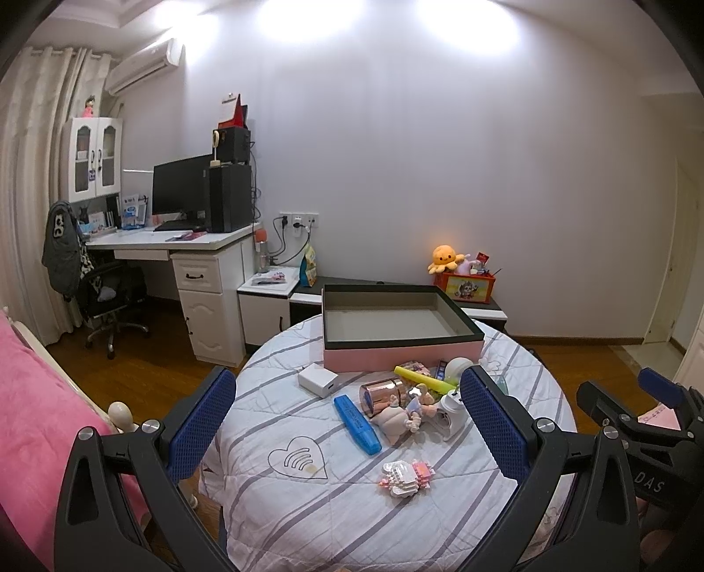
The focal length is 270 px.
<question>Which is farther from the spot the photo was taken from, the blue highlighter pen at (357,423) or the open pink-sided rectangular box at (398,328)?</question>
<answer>the open pink-sided rectangular box</answer>
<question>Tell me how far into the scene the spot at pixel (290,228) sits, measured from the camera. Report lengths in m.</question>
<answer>1.63 m</answer>
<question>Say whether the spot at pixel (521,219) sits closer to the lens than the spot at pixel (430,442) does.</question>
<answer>no</answer>
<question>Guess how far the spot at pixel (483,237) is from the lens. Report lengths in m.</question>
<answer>1.52 m</answer>
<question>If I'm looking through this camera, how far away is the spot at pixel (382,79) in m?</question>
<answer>1.24 m</answer>
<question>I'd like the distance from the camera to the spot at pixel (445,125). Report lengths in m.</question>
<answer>1.30 m</answer>
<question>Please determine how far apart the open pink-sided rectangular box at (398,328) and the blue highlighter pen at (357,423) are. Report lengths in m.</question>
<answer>0.28 m</answer>
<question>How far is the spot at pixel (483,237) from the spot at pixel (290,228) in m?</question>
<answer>1.20 m</answer>
